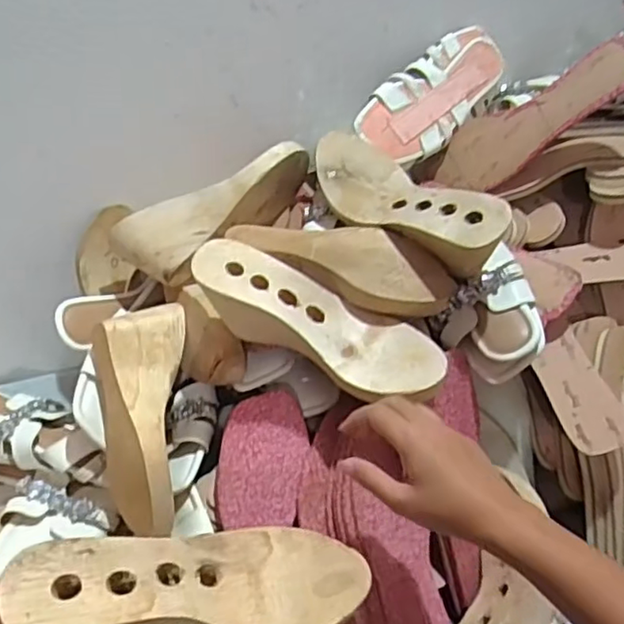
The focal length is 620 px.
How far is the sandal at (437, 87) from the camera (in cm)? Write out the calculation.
Edges: (378, 148), (490, 37)
Physical size ~ 18.5 cm
Apparent size = sqrt((490 - 378)**2 + (148 - 37)**2) = 158 px
Depth = focal length * physical size / apparent size = 620 * 18.5 / 158 = 72.6 cm
